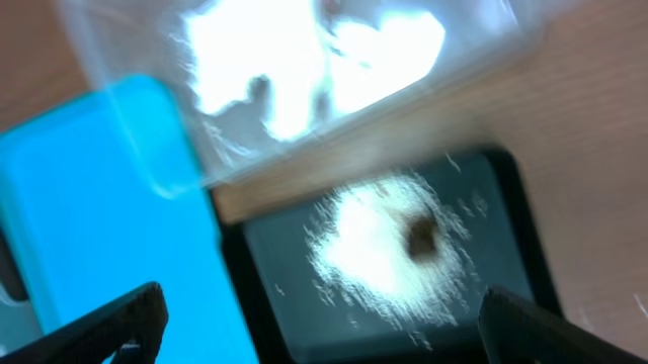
Q1. Estimate depth: the spot at column 292, row 250. In cm, please. Just the number.
A1. 34.3

Q2. How far is the spot at column 365, row 99 located from the spot at column 139, row 78 in cm? Just the number.
A2. 24.8

Q3. Need the closer of the spot at column 195, row 274 and the spot at column 409, row 326 to the camera.
A3. spot at column 409, row 326

